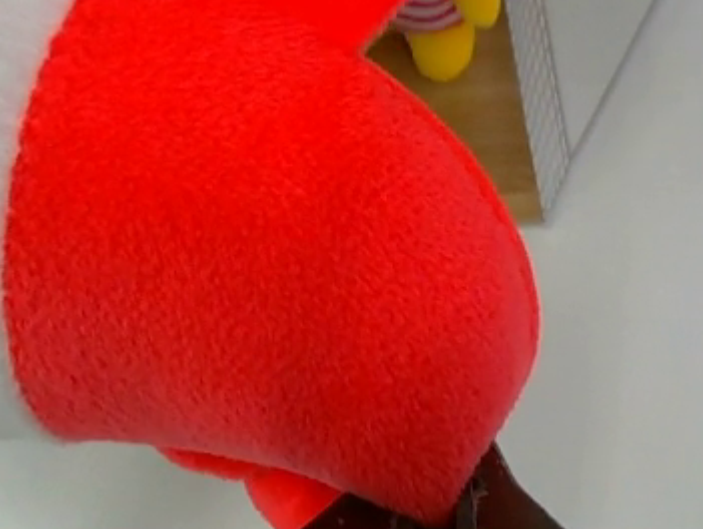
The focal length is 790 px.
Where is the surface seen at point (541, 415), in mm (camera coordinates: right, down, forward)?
(108, 86, 434)

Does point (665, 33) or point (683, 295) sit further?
point (665, 33)

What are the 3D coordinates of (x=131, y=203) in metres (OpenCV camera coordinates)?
(-0.026, -0.007, 0.099)

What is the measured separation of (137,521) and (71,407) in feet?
1.122

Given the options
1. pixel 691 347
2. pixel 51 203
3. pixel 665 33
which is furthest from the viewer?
pixel 665 33

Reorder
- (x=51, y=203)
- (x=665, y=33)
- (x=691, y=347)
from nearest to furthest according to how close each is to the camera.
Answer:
(x=51, y=203)
(x=691, y=347)
(x=665, y=33)

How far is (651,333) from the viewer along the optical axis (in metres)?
0.450

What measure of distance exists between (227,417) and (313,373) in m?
0.014

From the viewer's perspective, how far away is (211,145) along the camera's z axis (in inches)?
3.94

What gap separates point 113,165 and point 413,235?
0.037 meters

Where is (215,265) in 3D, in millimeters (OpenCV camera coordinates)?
(-16, 0, 100)

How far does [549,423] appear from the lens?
0.432 m

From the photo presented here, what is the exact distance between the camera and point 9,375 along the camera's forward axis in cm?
10.4

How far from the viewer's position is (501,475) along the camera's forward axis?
0.108 metres

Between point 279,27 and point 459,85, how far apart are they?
416 millimetres

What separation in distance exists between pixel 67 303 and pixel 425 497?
50 mm

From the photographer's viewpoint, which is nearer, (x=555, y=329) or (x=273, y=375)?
(x=273, y=375)

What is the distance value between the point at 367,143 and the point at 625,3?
50.8 cm

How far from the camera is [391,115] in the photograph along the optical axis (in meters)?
0.103

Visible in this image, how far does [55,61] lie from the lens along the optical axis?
0.324 ft

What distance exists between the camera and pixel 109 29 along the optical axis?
10.1 cm

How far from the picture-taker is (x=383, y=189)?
3.93 inches

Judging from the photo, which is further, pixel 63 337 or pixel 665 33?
pixel 665 33
